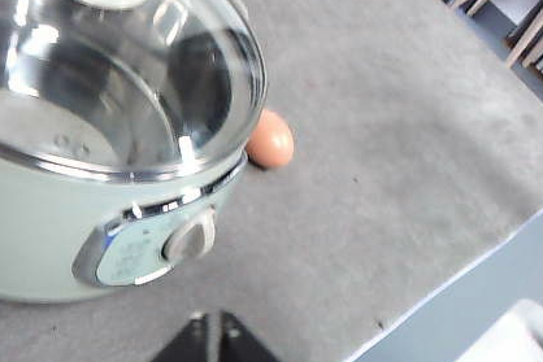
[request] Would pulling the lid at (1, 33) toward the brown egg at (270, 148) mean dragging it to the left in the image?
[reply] no
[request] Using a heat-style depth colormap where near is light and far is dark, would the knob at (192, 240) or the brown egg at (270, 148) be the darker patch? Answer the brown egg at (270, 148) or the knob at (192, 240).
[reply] the brown egg
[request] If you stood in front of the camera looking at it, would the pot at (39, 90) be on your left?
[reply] no
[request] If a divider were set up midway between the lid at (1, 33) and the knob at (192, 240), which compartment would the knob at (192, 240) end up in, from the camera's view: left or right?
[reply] right
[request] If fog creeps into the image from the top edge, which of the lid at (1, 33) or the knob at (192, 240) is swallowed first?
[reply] the lid
